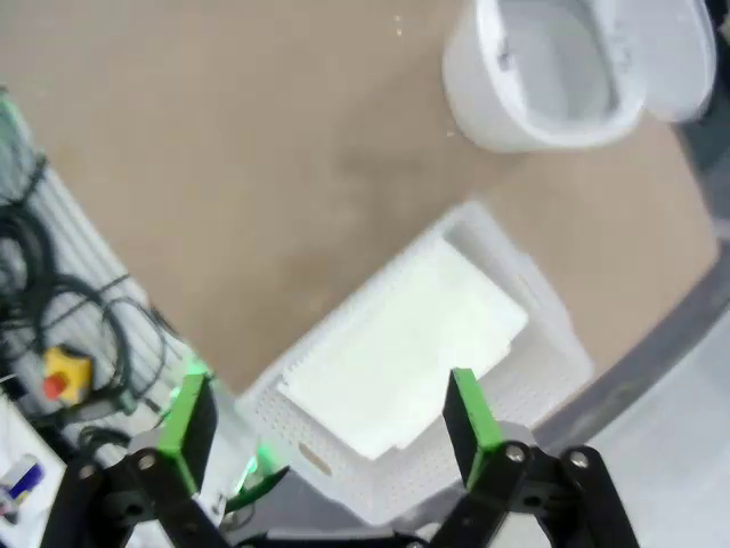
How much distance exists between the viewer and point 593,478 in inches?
3.29

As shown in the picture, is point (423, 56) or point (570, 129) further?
point (423, 56)

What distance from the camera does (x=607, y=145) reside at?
0.378 metres

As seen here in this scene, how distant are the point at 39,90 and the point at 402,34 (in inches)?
17.10

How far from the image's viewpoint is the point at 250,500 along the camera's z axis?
588mm

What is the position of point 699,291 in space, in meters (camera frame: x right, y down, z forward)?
(1.454, 0.034, 1.382)

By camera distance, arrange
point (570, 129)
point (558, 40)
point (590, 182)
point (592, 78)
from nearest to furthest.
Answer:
1. point (570, 129)
2. point (592, 78)
3. point (558, 40)
4. point (590, 182)

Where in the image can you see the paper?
[399, 344]

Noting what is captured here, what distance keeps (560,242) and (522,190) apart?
0.072 meters

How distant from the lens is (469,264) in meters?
0.412

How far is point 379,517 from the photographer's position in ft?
1.367

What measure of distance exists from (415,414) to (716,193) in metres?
1.781

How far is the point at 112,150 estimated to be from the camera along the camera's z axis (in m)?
0.376

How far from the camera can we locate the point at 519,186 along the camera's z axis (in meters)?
0.393

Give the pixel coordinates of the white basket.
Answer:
[548, 344]

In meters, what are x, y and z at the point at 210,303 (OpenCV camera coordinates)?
(-0.167, 0.021, 0.423)

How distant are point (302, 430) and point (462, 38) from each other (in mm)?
413

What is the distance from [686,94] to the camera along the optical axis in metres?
0.180

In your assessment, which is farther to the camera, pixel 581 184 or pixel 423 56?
pixel 581 184
